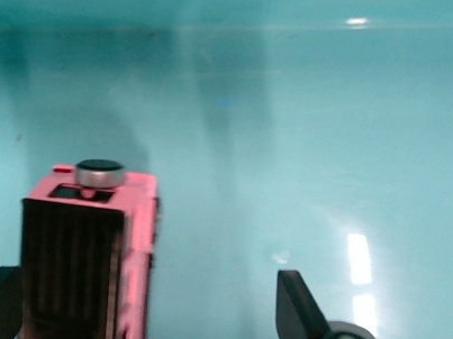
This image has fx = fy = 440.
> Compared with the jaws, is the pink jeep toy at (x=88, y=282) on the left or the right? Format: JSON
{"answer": "left"}
